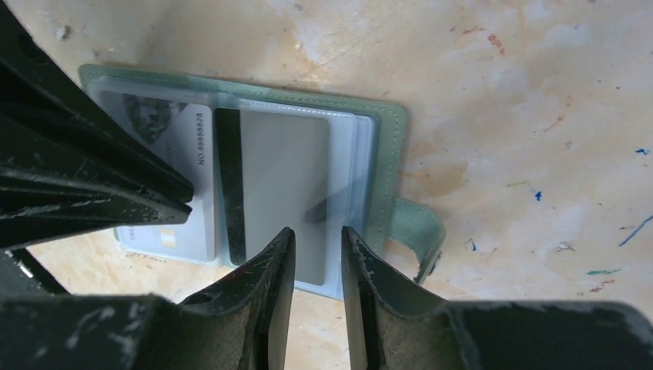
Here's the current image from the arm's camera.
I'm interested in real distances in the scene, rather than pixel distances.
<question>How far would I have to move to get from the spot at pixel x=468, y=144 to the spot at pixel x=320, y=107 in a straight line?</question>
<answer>Best guess: 6.2 centimetres.</answer>
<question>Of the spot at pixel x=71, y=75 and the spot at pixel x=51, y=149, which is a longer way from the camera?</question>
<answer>The spot at pixel x=71, y=75.</answer>
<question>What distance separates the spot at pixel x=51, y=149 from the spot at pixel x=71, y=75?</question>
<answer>The distance is about 10.1 centimetres.</answer>
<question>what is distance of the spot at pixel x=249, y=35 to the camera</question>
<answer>It's about 14.0 centimetres away.</answer>
